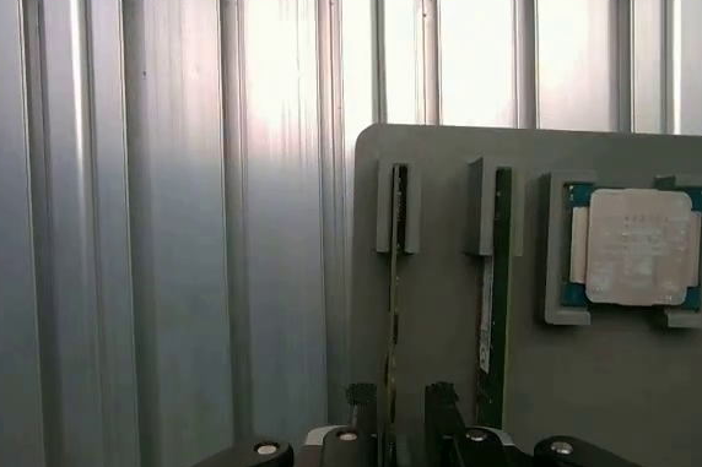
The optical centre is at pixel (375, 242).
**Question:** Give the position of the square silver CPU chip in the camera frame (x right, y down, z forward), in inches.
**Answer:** (3.8, 0.1, 7.0)

